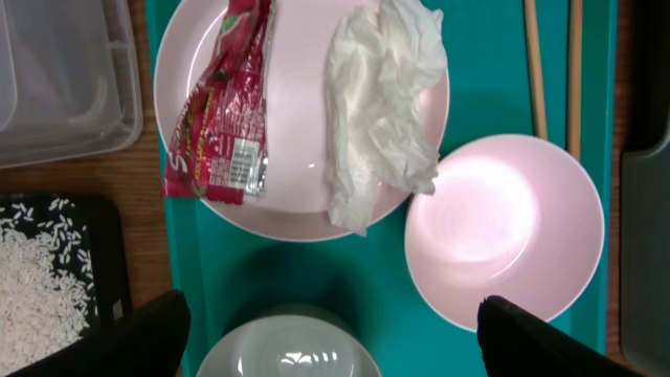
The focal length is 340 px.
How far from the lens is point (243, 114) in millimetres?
223

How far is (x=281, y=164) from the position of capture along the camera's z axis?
234mm

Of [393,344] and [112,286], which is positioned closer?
[112,286]

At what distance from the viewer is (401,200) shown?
0.22 m

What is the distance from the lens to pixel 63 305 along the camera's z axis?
24.4cm

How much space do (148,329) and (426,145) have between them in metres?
0.16

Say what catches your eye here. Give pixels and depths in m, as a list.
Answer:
- smaller white bowl (503,224): 0.238 m
- crumpled white napkin (382,105): 0.198 m
- large white plate (305,178): 0.236 m
- red crinkled wrapper (222,116): 0.219 m

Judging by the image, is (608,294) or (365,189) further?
(608,294)

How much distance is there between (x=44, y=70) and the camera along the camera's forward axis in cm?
15.9

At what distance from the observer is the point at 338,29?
0.671 ft

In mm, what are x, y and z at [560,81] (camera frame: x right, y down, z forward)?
(157, -76, 235)

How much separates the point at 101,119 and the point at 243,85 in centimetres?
10.2

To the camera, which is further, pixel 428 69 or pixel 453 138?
pixel 453 138

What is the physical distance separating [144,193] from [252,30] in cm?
13.6

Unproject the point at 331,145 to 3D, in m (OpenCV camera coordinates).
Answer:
(-0.003, -0.028, 0.217)

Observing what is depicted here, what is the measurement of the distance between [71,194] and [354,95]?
0.21 m

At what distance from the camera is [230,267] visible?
0.25 meters

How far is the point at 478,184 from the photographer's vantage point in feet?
0.76
